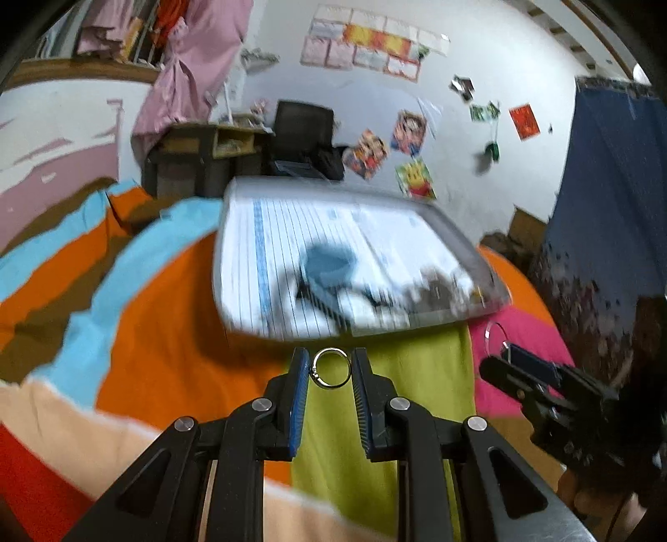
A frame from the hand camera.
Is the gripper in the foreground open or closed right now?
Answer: It is nearly closed, with its two jaws pinching a small metal ring.
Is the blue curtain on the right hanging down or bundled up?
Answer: The blue curtain is hanging down.
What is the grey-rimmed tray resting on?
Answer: The tray is resting on a colourful striped cloth.
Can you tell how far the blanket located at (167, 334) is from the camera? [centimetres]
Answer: 21.4 cm
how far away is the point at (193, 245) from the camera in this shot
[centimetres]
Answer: 30.4 cm
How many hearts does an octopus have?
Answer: An octopus has three hearts.
